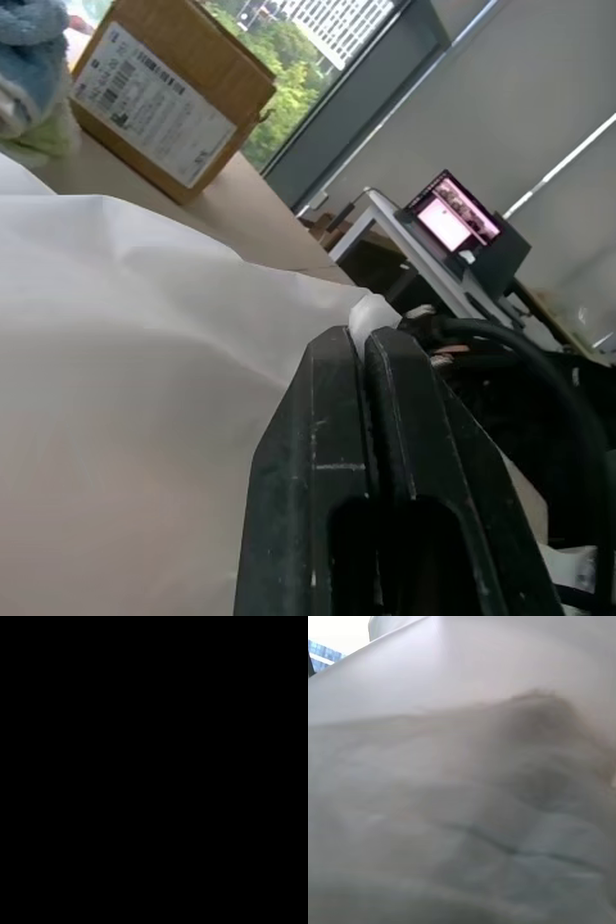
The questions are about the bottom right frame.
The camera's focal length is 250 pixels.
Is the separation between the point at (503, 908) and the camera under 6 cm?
No
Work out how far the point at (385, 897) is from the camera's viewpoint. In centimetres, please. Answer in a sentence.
The camera is 10.1 cm from the point at (385, 897).
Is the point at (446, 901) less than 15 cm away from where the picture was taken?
Yes
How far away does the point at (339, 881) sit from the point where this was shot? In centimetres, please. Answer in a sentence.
I'd say 11.1 cm.
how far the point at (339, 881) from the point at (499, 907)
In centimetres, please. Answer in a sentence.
I get 7.2 cm.
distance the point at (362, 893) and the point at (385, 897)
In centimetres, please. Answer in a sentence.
It's about 1.1 cm.
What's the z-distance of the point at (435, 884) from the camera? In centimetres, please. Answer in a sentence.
It's roughly 11.5 cm from the lens.
